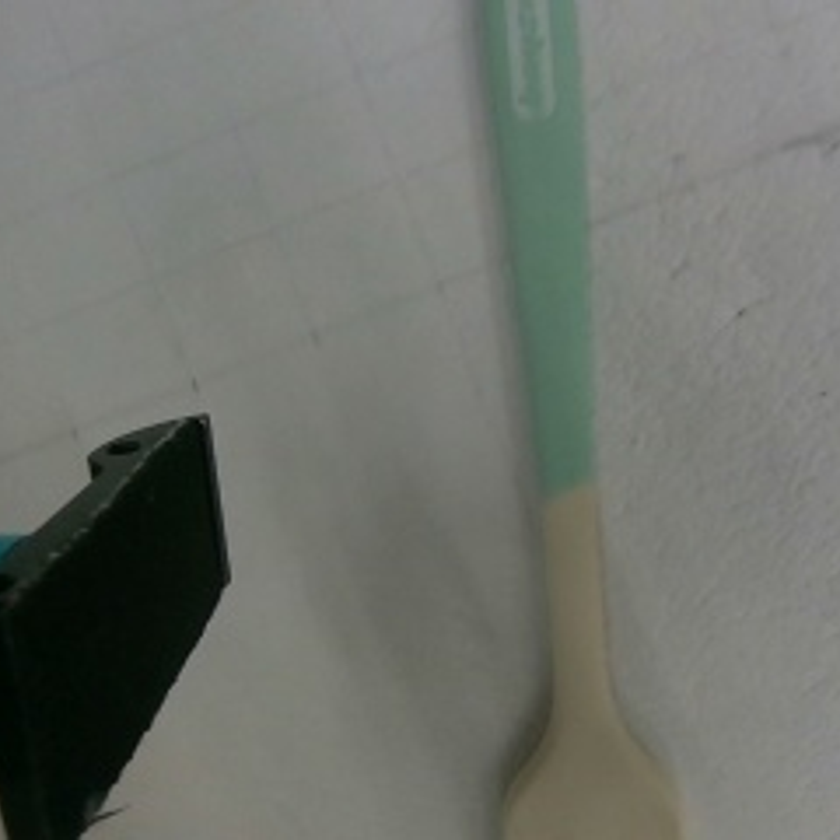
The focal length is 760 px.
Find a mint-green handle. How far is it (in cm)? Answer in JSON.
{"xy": [533, 96], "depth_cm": 13.2}
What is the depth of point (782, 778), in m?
0.135
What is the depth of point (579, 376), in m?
0.133
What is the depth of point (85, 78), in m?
0.135
